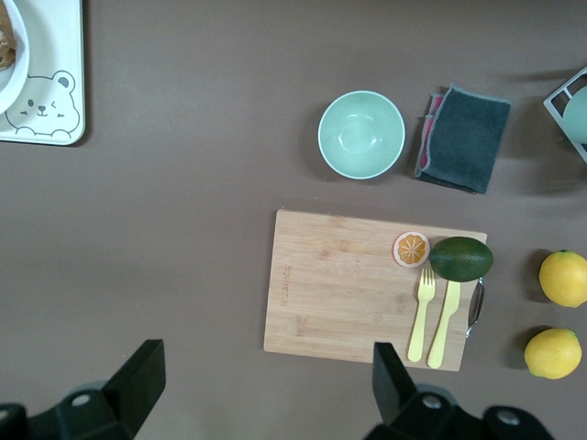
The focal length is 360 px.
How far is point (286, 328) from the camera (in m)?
0.583
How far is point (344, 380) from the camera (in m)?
0.609
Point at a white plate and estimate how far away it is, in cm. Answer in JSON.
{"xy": [15, 72], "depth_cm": 53.9}
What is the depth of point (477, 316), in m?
0.576
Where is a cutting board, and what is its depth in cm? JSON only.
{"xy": [341, 295], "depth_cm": 56.9}
